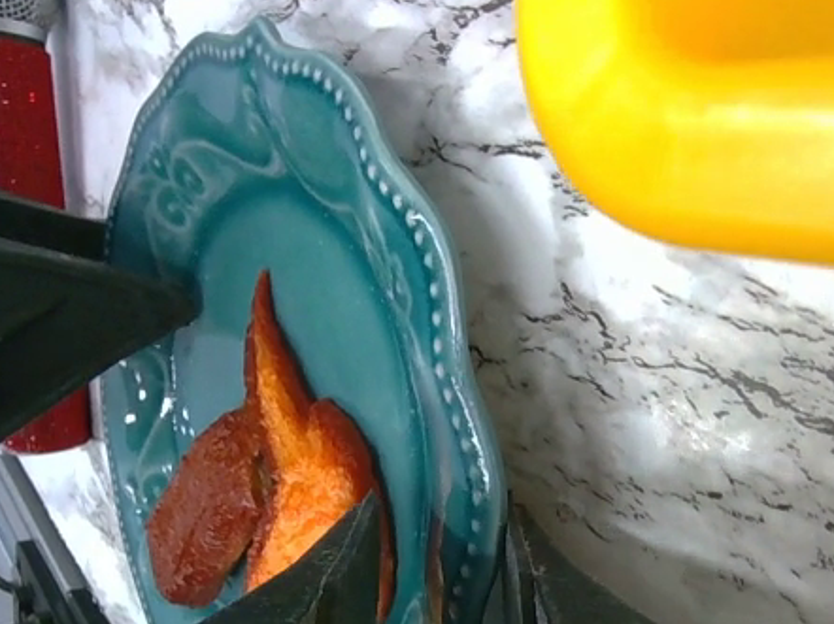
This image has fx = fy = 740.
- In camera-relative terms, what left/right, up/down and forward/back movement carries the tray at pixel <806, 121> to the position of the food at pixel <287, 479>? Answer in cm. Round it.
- 6 cm left / 3 cm down / 14 cm forward
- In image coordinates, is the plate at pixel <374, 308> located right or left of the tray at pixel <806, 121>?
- left
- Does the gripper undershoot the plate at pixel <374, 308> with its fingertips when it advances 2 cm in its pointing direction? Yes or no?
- yes
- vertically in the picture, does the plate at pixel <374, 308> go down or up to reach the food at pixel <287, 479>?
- down
